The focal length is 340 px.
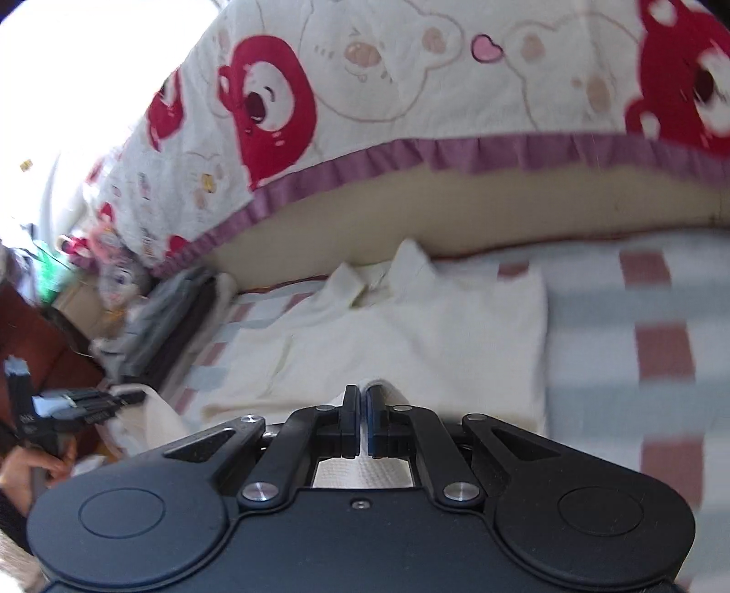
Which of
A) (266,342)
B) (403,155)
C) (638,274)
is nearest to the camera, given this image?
(638,274)

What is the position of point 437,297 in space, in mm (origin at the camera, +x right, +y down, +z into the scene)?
(108, -22, 464)

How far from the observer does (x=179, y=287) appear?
2.516ft

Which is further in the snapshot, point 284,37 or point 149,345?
point 149,345

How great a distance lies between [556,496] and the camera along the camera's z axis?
0.165ft

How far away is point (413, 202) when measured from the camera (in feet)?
1.617

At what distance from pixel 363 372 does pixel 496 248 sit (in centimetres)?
27.5

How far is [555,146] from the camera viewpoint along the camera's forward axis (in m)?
0.317

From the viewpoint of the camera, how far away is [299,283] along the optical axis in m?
0.744

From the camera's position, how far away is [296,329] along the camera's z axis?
1.941ft

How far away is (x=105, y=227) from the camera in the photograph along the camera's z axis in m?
0.925

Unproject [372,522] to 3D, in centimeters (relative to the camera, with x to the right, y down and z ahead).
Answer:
(0.2, 3.5, 5.1)

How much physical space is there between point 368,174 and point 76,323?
118.7 centimetres

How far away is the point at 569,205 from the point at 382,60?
0.309m

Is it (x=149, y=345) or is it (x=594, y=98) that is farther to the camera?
(x=149, y=345)

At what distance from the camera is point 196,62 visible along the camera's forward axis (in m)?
0.419

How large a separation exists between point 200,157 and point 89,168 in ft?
3.333

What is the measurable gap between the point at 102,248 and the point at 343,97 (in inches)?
41.19

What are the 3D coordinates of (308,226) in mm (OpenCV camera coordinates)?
(-93, -160, 617)

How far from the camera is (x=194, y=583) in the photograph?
3.3 centimetres

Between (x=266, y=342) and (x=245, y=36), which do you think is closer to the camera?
(x=245, y=36)

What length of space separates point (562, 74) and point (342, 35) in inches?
10.52

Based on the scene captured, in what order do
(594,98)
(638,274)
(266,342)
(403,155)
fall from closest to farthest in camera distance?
(594,98) < (638,274) < (403,155) < (266,342)
